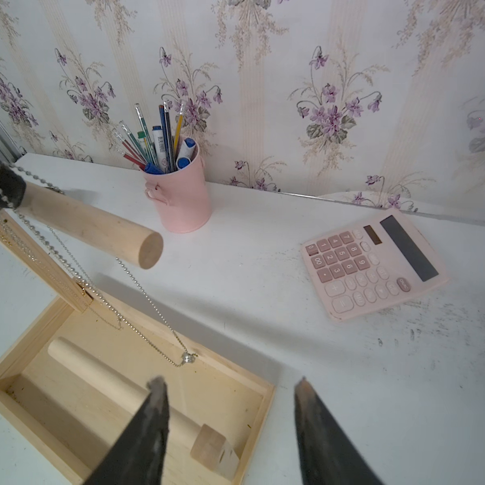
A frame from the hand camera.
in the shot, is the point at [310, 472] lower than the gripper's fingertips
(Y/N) Y.
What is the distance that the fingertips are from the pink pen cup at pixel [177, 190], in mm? Estimated at 328mm.
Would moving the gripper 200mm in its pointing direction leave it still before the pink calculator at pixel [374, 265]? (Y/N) Y
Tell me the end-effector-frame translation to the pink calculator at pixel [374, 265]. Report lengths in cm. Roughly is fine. It's 19cm right, 10cm down and 25cm forward in the gripper's frame.
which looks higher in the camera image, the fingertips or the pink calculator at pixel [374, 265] The pink calculator at pixel [374, 265] is higher in the camera image.
